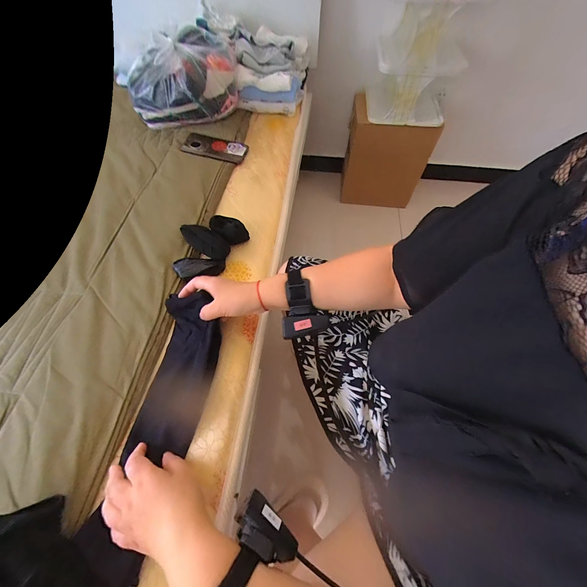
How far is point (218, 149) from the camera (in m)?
0.681
